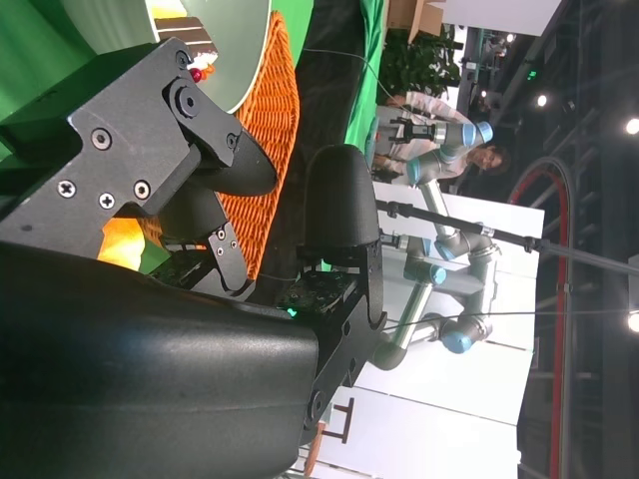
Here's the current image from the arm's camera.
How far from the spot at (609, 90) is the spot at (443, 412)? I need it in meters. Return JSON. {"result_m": 3.58}
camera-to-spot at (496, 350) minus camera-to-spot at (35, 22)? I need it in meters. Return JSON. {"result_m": 1.64}
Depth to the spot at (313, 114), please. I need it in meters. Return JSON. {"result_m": 1.08}
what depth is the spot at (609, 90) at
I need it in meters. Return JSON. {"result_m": 3.64}
